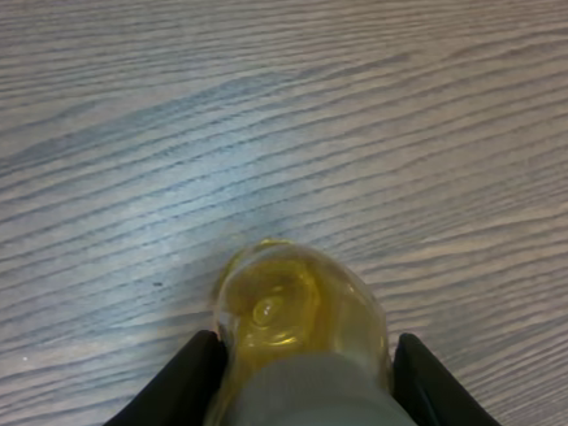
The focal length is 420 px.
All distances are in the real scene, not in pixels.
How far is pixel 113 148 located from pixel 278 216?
9.7 centimetres

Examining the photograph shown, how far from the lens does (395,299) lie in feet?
0.82

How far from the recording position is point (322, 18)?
0.26 metres

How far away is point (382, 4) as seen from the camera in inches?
10.62

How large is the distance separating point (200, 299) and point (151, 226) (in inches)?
1.86

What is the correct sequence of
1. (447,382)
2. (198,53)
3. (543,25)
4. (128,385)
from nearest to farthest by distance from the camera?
(447,382), (128,385), (198,53), (543,25)

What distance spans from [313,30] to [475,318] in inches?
8.07

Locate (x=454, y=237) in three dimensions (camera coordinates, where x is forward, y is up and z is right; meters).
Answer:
(0.260, -0.015, 0.107)

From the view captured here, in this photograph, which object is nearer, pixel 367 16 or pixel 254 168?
pixel 254 168

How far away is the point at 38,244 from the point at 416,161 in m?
0.22

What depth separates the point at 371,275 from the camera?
0.25 meters

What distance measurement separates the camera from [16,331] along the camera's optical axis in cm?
21.4

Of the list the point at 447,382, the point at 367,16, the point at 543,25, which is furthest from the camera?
the point at 543,25

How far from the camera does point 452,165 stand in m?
0.27

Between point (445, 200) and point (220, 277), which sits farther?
point (445, 200)

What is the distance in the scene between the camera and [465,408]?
0.203 feet

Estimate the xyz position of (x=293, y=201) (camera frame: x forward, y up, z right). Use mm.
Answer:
(245, 6, 6)

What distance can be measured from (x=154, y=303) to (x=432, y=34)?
0.788 ft

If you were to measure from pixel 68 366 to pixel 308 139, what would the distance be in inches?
6.91

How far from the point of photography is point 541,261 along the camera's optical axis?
26.9 centimetres

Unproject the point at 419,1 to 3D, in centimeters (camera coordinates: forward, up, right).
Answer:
(27.5, 14.1, 9.0)

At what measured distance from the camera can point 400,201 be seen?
0.842 ft

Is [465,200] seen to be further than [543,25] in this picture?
No
